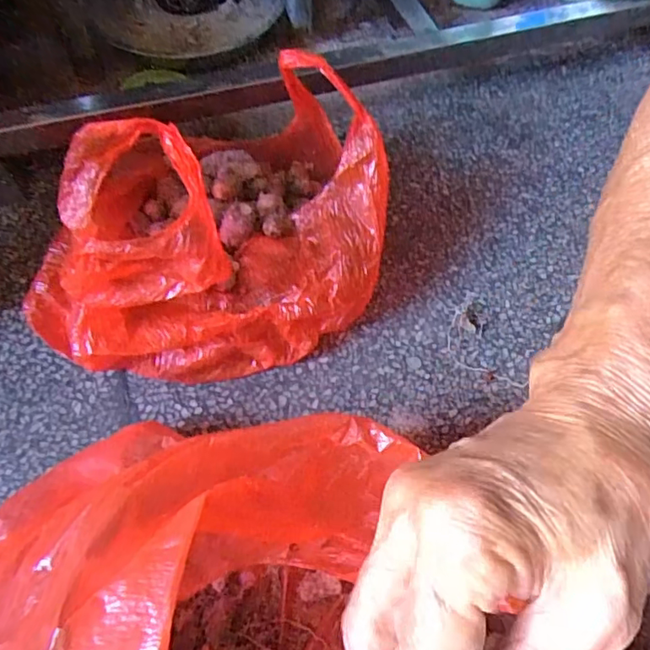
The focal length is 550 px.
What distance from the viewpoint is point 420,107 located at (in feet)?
1.78

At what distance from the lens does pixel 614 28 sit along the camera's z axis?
54.4cm

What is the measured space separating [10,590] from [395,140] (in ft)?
1.47

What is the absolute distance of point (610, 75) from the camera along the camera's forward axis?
22.82 inches

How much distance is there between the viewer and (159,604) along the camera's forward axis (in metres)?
0.19

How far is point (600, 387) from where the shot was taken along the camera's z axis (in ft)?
0.58

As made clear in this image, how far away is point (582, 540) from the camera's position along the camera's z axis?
0.15 m

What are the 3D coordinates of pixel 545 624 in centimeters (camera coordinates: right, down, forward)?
(6.2, 8.4, 15.4)

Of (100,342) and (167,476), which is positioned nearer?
(167,476)

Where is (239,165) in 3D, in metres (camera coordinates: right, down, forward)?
(-0.064, -0.120, 0.410)

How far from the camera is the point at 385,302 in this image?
43.2 cm

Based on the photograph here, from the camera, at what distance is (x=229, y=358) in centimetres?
38.3

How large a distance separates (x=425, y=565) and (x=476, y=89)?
527 millimetres

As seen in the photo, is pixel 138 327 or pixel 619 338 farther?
pixel 138 327

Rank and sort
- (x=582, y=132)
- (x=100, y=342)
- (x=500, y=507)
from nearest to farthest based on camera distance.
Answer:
(x=500, y=507) → (x=100, y=342) → (x=582, y=132)

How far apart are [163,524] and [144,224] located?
246 mm

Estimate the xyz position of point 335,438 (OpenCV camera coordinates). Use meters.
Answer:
(0.005, 0.059, 0.282)

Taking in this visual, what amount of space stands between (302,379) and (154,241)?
15.2cm

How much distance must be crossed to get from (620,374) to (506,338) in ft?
0.80

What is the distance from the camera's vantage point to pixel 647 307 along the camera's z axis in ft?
0.62

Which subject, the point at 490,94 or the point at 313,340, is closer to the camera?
the point at 313,340

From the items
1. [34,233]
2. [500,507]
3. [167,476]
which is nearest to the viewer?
[500,507]

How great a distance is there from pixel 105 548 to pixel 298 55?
29.6 cm
